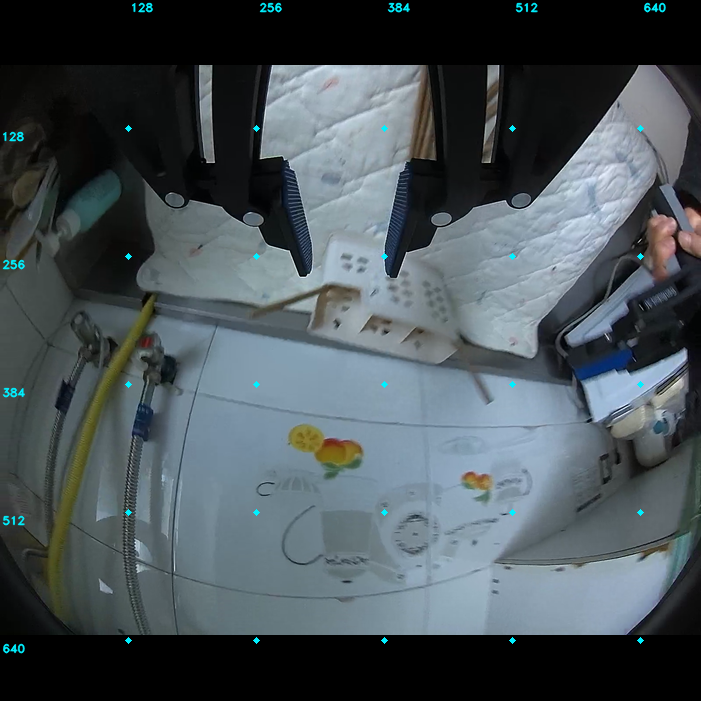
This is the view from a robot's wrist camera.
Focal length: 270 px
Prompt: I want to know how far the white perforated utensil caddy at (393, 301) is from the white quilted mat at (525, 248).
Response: 25.7 centimeters

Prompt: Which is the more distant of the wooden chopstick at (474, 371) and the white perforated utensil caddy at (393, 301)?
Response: the wooden chopstick

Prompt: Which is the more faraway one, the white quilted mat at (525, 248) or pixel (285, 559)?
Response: the white quilted mat at (525, 248)

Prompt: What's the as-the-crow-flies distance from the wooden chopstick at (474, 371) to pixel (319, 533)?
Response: 38.0 centimeters

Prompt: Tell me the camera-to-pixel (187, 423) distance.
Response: 28.3 centimeters

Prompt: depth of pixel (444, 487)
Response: 33.0 centimeters

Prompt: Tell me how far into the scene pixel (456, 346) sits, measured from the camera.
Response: 34.4 centimeters

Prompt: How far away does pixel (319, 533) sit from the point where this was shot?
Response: 25.8 centimeters

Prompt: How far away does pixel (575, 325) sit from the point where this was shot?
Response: 50.8 centimeters

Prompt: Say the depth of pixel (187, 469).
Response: 25.3 centimeters

